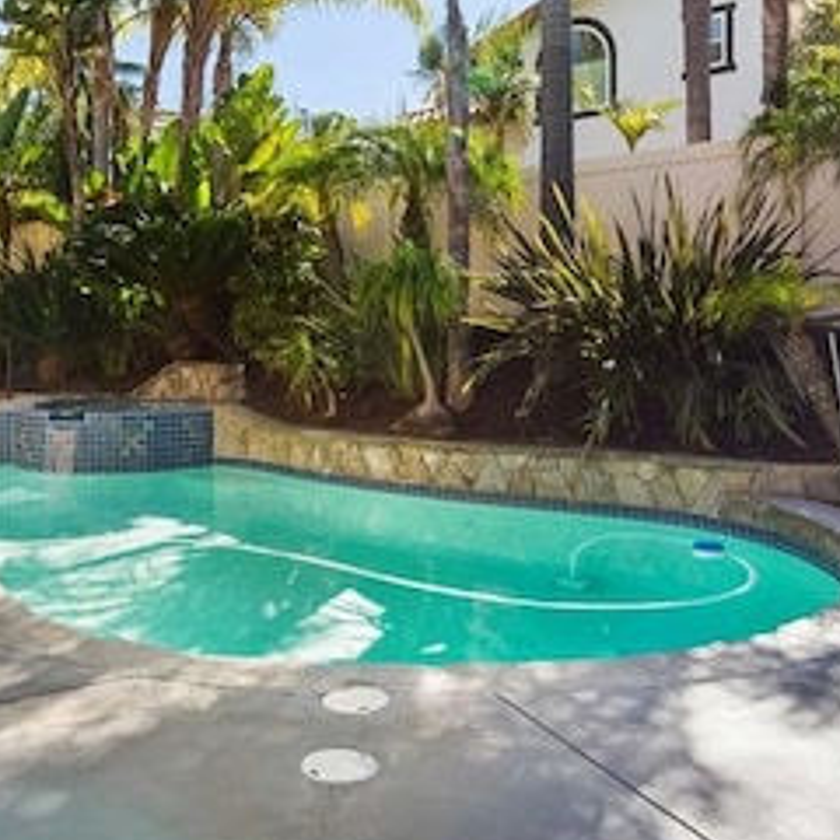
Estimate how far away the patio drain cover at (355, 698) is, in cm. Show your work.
Edges: (320, 700), (390, 700)
Actual span ≈ 27.0 cm
Span in pixels = 390 - 320 = 70 px
Focal length ≈ 1110 px
Distance from the camera = focal length * actual span / span in pixels = 1110 * 27.0 / 70 = 428.1 cm
